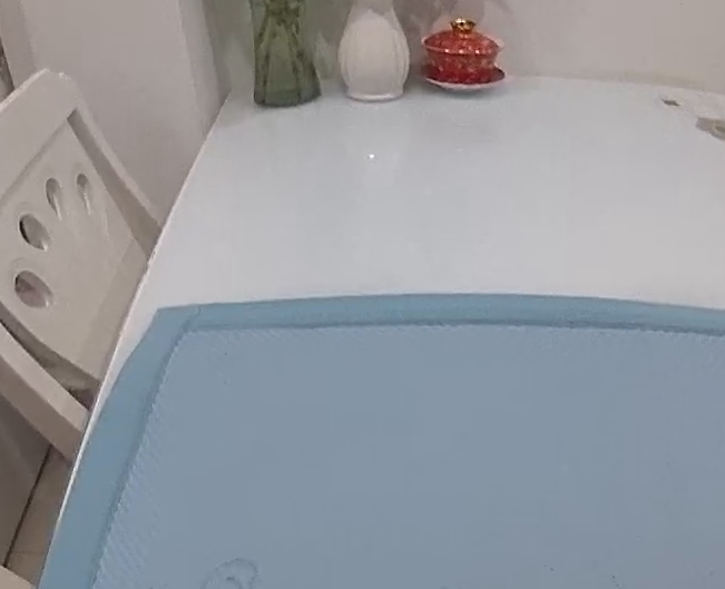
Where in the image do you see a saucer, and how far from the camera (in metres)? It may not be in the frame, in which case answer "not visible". 463,79, 0.893 metres
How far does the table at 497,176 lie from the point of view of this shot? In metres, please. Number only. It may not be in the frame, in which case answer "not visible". 0.704
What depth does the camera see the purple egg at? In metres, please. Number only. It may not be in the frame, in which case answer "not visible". not visible
